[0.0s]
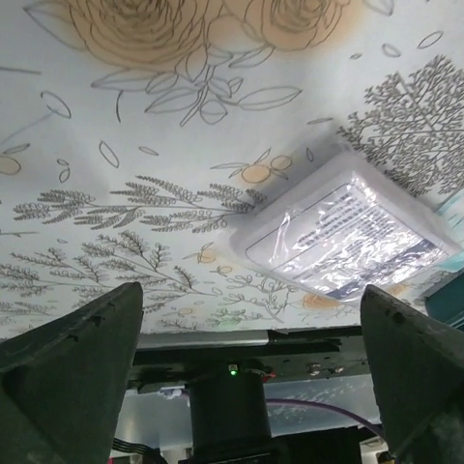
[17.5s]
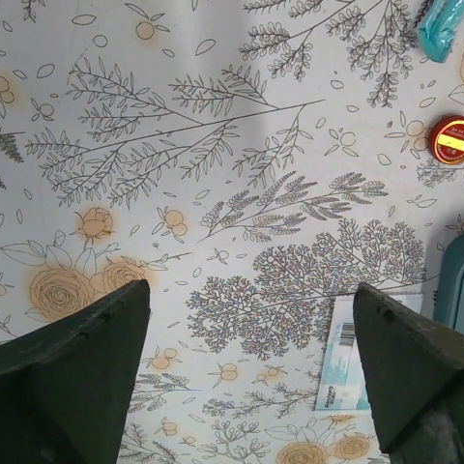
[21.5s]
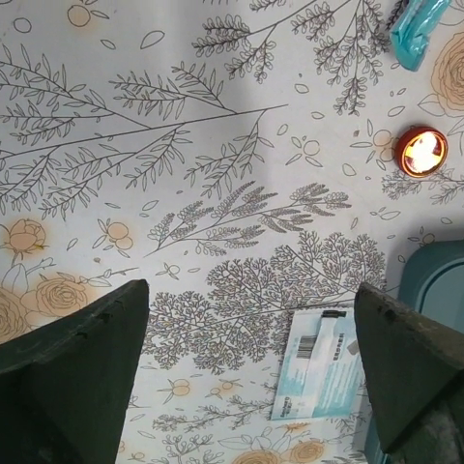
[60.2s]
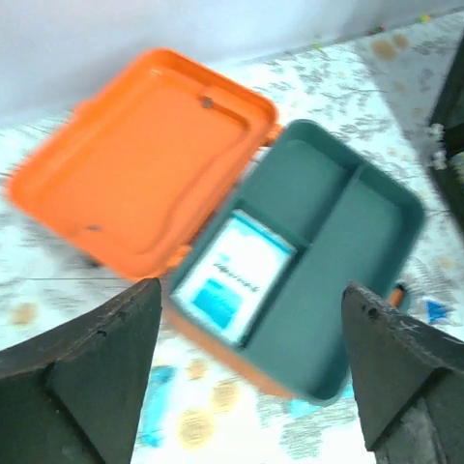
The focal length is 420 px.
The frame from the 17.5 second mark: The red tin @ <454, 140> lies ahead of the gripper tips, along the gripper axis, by 10.0 cm.
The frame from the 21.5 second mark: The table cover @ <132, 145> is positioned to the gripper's left.
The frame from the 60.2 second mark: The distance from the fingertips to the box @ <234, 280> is 19.0 cm.
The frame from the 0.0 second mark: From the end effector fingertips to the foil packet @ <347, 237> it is 5.2 cm.
